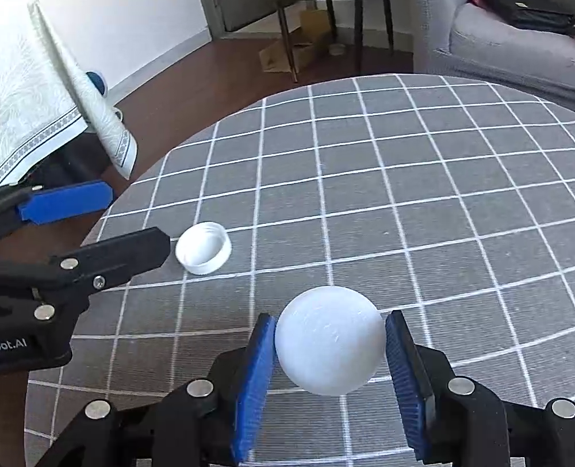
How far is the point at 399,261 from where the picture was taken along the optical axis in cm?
17.1

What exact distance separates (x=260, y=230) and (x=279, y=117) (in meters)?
0.115

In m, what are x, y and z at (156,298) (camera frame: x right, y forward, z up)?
(-0.074, 0.188, -0.036)

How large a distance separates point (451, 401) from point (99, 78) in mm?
2068

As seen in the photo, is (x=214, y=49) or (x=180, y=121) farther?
(x=214, y=49)

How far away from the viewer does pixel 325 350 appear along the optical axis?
0.108m

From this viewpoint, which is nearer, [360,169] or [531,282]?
[531,282]

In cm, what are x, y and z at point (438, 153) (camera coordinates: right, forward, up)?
(9.9, 21.5, 5.3)

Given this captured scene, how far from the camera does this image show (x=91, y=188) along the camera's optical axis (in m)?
0.184

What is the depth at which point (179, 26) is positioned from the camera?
74.97 inches

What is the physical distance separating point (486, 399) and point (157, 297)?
172 mm

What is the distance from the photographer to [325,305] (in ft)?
0.377

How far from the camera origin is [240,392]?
0.073m

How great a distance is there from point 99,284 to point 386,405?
0.121 m

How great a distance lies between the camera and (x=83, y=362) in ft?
0.555

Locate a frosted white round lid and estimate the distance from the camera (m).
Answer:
[329,340], 0.109 m

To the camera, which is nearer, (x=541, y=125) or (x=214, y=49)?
(x=541, y=125)

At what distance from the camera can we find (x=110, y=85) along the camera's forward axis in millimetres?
1743
